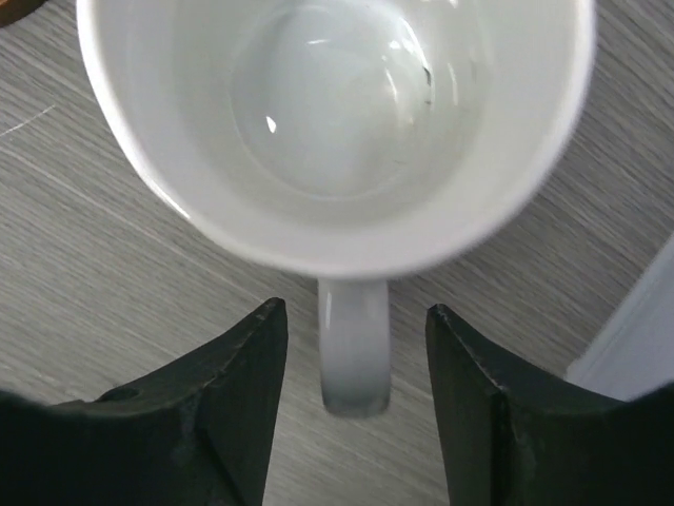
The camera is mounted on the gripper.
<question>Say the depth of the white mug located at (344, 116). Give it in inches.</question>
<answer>Close to 6.3 inches.</answer>
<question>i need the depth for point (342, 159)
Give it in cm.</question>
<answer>Maybe 16.1 centimeters.</answer>
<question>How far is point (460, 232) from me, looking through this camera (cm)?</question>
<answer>Estimated at 8.0 centimeters.</answer>
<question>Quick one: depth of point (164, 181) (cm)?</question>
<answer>It's about 7.8 centimeters away.</answer>
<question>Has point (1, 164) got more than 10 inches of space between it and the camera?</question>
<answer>no</answer>
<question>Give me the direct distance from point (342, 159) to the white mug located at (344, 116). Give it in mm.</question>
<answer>15 millimeters</answer>
